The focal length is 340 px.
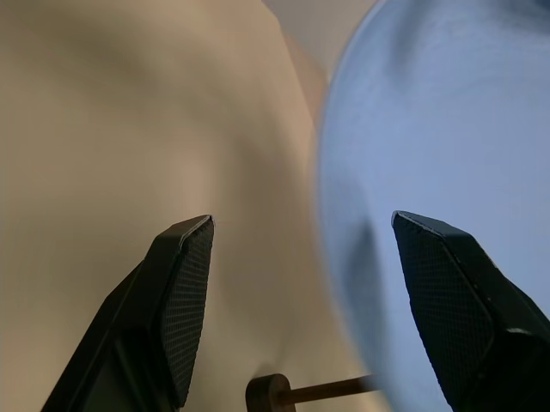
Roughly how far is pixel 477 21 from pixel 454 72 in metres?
0.022

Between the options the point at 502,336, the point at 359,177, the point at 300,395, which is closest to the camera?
the point at 502,336

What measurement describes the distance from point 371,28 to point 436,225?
0.235 feet

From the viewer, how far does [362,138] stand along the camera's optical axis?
4.61 inches

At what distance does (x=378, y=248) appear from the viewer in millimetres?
111

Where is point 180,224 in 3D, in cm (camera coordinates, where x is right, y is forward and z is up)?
(-2.4, 9.1, -0.5)

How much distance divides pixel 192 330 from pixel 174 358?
0.043 feet

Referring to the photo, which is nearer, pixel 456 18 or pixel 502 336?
pixel 502 336

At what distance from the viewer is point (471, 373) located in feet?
0.215

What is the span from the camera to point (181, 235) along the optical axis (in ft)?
0.259

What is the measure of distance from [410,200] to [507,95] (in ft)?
0.238

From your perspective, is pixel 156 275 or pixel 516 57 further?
pixel 516 57

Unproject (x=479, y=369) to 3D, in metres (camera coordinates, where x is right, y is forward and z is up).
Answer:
(0.039, 0.063, -0.031)

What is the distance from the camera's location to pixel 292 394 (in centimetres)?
20.9

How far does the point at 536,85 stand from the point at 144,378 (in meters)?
0.186

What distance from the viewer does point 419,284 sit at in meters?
0.086

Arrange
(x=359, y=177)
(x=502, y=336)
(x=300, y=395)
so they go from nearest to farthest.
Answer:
1. (x=502, y=336)
2. (x=359, y=177)
3. (x=300, y=395)

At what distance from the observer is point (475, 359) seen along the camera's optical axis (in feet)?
0.210

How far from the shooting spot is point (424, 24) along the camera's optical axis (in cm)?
12.5

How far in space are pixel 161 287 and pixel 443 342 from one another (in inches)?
2.44

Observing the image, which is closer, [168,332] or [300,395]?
[168,332]

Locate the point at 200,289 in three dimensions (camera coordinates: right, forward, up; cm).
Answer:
(-1.8, 8.7, -2.1)

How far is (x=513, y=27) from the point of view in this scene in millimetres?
139
